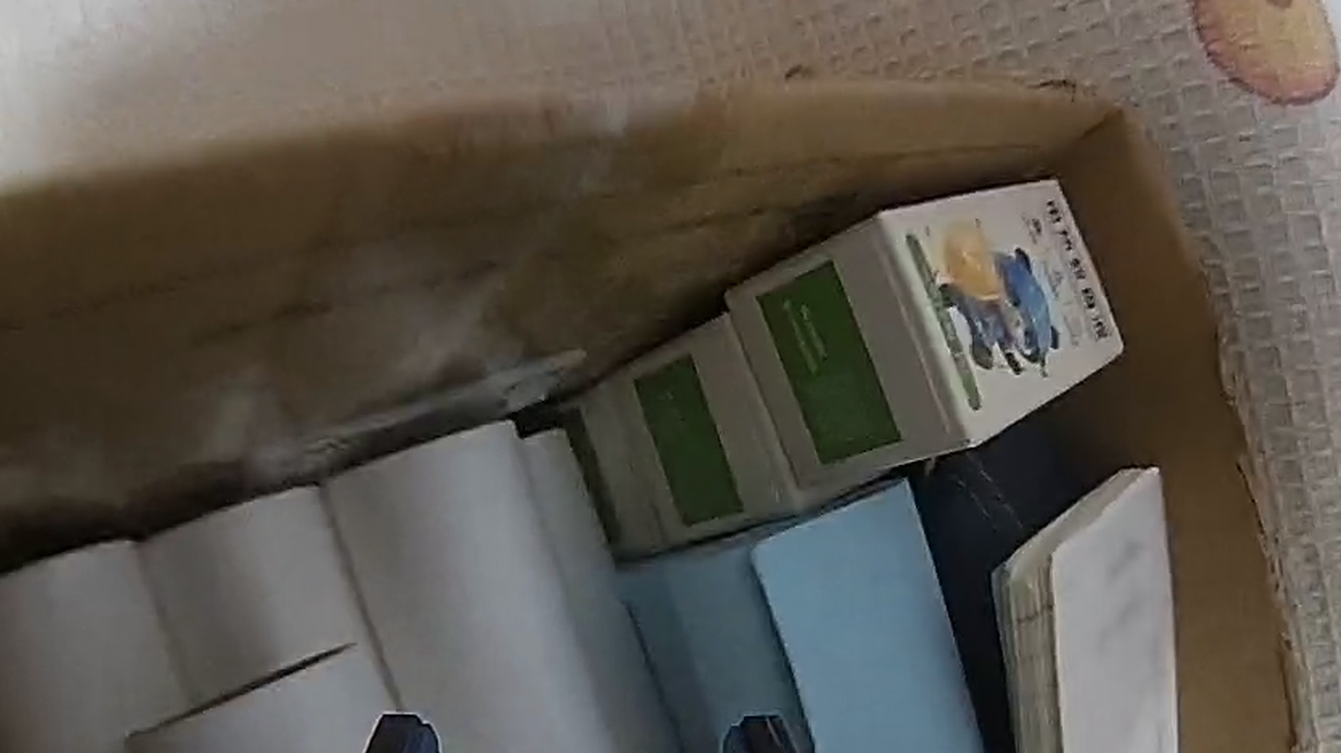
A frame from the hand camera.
- Tapping the white paper tube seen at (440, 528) on its right side as the camera sees it: will that move the white paper tube away from the white notepad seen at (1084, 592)?
- yes
- If the box drawn around the white paper tube is expanded until it covers the white notepad too, which vertical edge of the box stays where it was, the right or left one?
- left
